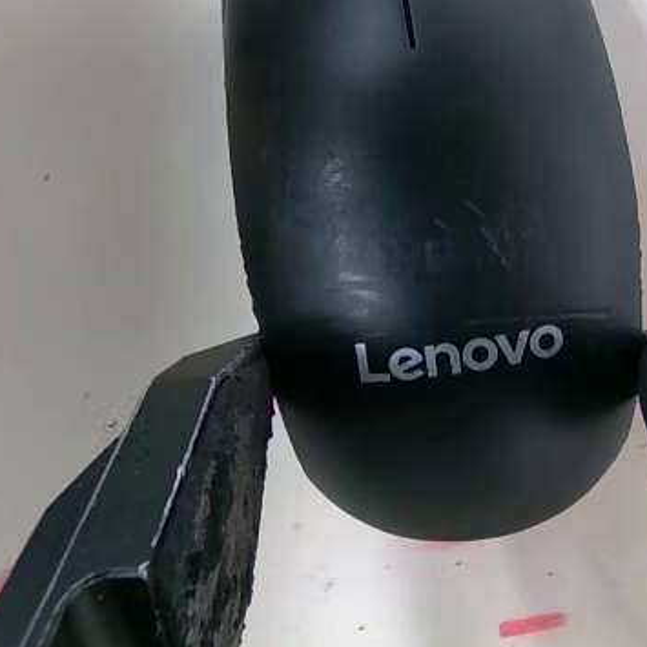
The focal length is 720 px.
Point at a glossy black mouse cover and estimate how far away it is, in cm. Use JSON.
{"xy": [432, 183], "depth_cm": 8.8}
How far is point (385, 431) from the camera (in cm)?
8.7
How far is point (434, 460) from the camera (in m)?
0.087
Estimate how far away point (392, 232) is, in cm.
8.7
